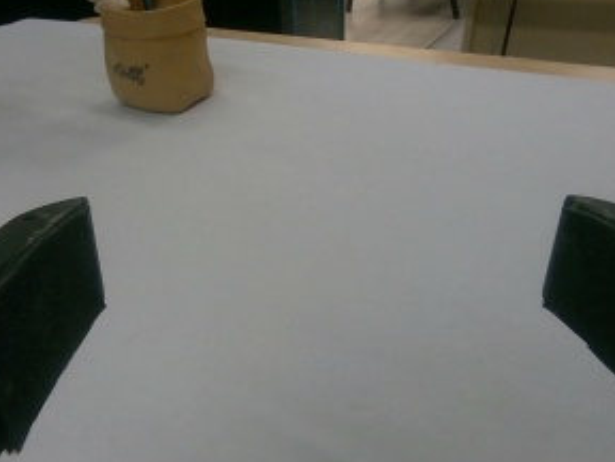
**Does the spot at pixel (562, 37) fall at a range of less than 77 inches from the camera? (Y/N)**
Y

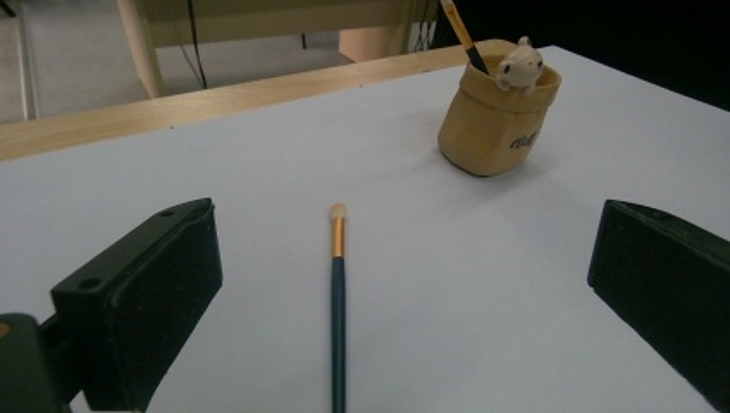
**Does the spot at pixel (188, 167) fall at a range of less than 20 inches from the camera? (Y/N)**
Y

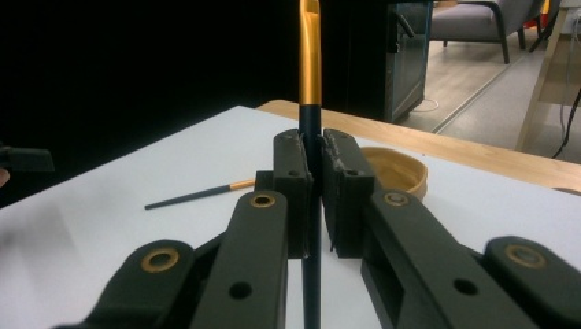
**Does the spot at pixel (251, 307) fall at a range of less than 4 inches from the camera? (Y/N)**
Y

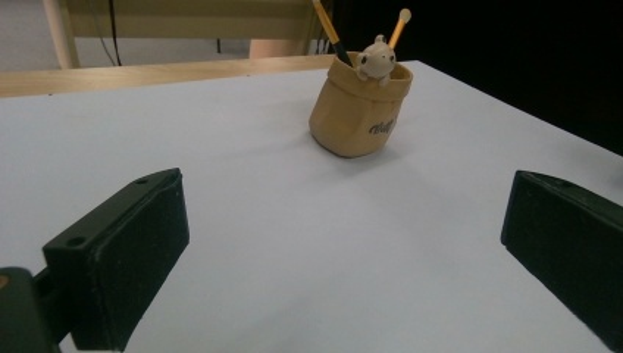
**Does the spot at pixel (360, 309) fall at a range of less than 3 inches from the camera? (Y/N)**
N

